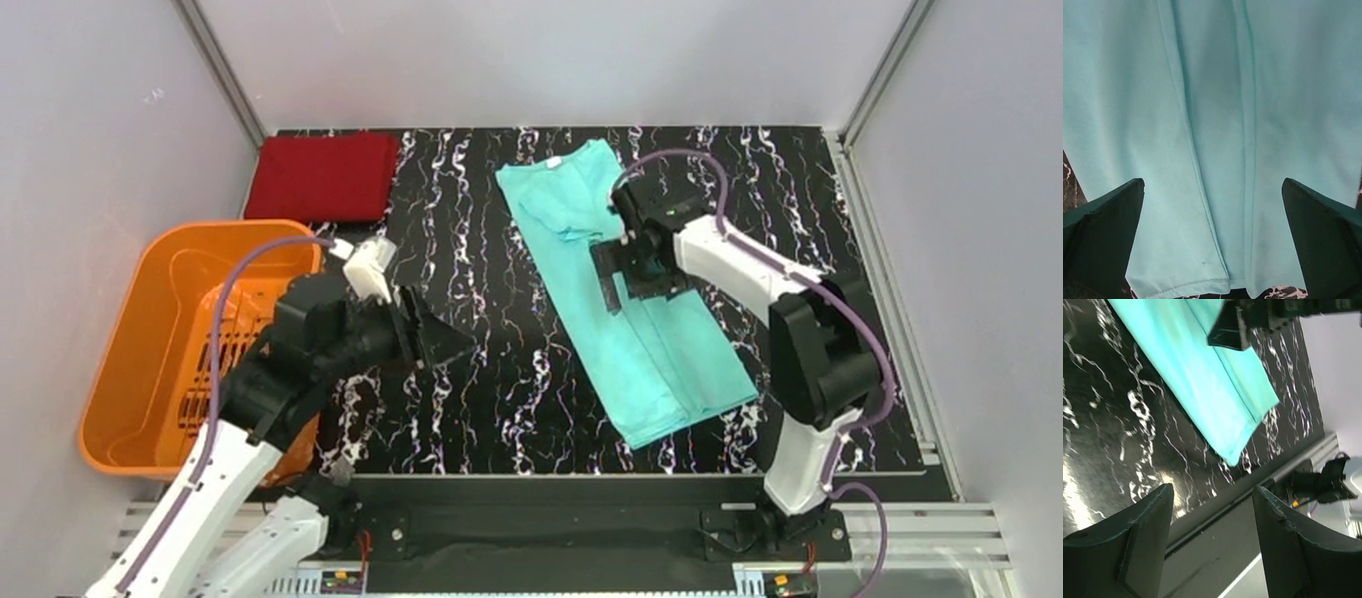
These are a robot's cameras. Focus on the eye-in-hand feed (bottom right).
sideways move needed to align with the shirt @ <1195, 370>?
a) 3 centimeters to the left
b) 3 centimeters to the right

a

if the hand moves 20 centimeters straight ahead, does it still fall short of the shirt @ <1195, 370>
a) Yes
b) No

a

